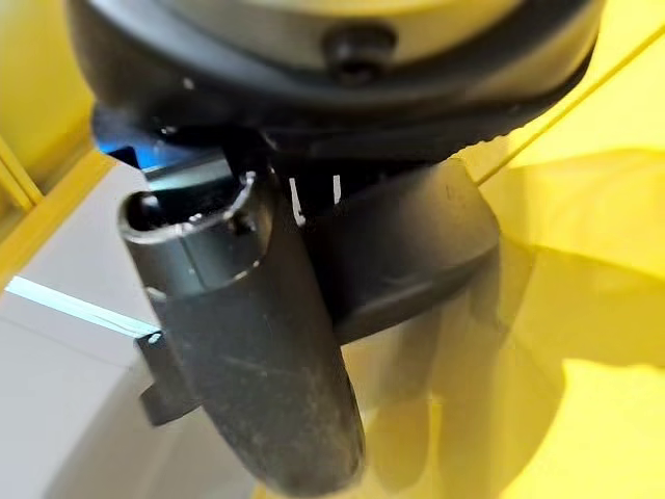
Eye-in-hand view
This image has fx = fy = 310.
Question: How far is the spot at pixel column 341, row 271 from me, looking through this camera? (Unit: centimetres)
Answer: 7.8

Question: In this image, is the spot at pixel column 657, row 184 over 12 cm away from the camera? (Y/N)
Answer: N

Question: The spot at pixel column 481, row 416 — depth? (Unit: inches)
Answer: 3.3

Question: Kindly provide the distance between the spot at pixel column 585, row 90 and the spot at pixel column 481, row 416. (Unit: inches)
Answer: 4.0

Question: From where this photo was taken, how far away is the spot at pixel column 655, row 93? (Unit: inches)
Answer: 3.1

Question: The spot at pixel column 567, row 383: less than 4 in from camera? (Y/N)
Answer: Y

